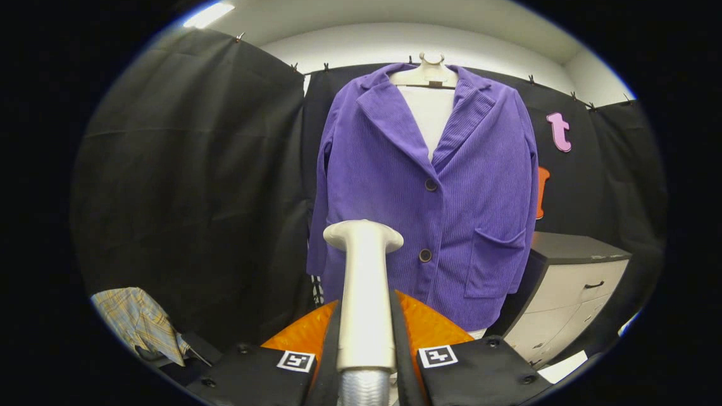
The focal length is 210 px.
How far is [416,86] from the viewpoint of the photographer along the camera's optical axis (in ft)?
1.226

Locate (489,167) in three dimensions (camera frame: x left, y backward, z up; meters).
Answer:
(-0.222, -0.308, 0.076)

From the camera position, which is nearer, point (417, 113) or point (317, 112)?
point (417, 113)

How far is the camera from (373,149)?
36.4 centimetres

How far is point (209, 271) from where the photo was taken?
0.632 m

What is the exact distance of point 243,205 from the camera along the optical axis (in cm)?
82.5

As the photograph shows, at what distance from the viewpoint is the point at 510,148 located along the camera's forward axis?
29.4 centimetres

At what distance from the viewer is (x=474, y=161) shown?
314mm

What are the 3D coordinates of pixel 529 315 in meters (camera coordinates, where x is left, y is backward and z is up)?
(-0.412, -0.300, -0.308)

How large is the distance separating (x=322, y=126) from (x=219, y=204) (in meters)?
0.779

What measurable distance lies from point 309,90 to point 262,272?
1341mm

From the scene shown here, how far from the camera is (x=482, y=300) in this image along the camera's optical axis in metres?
0.302

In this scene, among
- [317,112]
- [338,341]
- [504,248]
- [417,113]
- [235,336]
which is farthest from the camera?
[317,112]

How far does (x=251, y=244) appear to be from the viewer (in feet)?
2.841

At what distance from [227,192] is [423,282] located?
81.6 cm

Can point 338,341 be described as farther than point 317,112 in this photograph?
No

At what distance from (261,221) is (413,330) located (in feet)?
3.253

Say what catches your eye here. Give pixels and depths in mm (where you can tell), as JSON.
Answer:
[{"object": "purple corduroy jacket", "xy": [464, 195], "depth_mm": 314}, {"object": "garment steamer", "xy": [363, 290], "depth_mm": 111}, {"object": "hanger", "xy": [429, 72]}, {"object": "drawer cabinet", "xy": [575, 284]}, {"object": "plaid shirt", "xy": [138, 325]}]
